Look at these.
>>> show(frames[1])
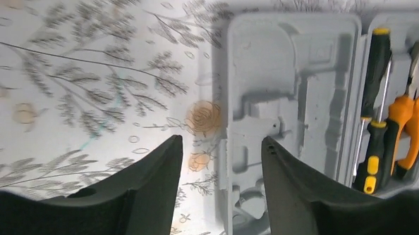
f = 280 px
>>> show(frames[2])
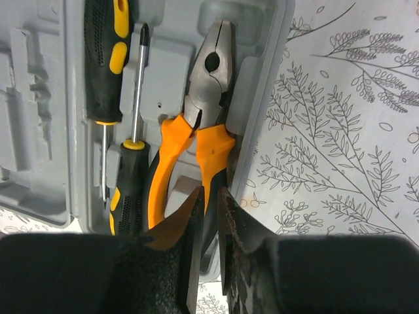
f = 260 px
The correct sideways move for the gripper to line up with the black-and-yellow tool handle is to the left.
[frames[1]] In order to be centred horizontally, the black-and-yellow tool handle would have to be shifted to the left.
